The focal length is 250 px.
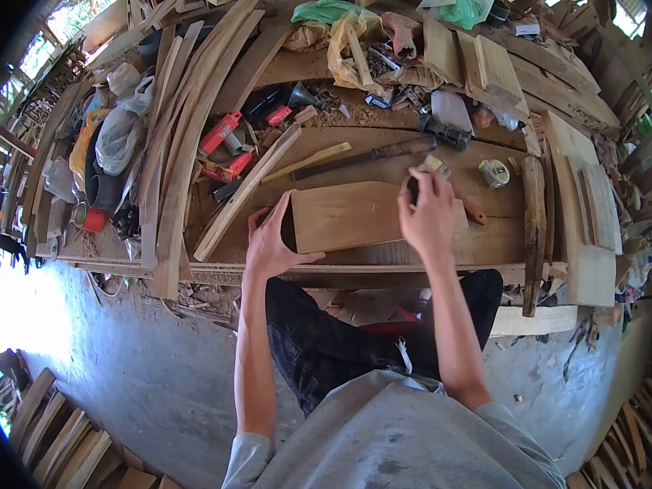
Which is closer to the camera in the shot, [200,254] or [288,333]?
[200,254]

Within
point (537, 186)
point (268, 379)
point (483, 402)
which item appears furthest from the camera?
point (537, 186)

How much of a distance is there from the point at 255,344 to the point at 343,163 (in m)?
0.378

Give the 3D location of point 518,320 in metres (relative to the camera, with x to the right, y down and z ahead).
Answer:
(0.970, 0.387, 0.954)

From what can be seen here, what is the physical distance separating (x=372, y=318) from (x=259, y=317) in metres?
0.719

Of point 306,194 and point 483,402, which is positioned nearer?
point 483,402

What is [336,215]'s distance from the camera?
0.440m

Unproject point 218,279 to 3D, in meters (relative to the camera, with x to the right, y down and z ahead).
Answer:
(-0.390, 0.125, 0.843)

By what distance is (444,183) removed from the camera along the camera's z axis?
401 millimetres

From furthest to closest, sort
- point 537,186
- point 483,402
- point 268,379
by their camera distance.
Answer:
1. point 537,186
2. point 268,379
3. point 483,402

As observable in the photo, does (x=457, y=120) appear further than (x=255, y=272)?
Yes

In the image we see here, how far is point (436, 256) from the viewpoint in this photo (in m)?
0.364

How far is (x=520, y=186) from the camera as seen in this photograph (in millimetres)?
469

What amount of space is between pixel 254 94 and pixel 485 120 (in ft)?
1.920

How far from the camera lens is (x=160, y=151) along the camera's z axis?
1.406ft

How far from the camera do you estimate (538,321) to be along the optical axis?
3.132ft

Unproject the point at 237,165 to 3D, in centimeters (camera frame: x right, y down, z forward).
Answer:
(-18.5, -16.2, 48.2)

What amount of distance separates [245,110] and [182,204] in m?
0.250

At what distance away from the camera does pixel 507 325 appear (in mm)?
968

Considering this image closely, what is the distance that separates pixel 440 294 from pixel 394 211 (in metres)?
0.171

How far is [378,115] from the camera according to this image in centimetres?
52.6

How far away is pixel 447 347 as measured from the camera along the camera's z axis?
13.52 inches

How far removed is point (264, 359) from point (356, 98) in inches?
23.27
